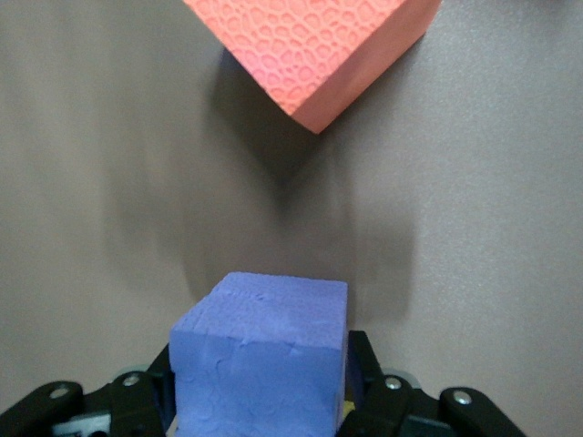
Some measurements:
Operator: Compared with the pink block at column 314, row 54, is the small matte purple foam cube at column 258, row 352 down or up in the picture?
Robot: Down.
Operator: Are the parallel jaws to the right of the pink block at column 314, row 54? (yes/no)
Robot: No.
